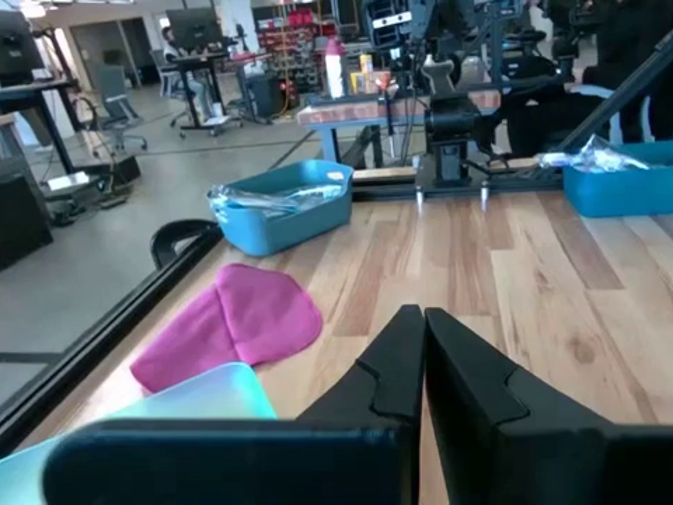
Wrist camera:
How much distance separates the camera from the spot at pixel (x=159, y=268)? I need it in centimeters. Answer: 70.0 centimeters from the camera.
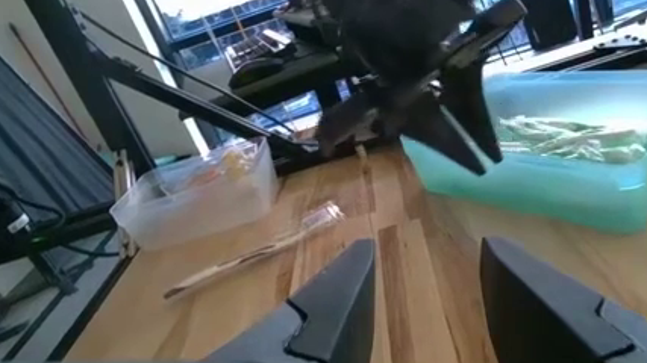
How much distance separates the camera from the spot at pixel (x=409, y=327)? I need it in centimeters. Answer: 36.2 centimeters from the camera.
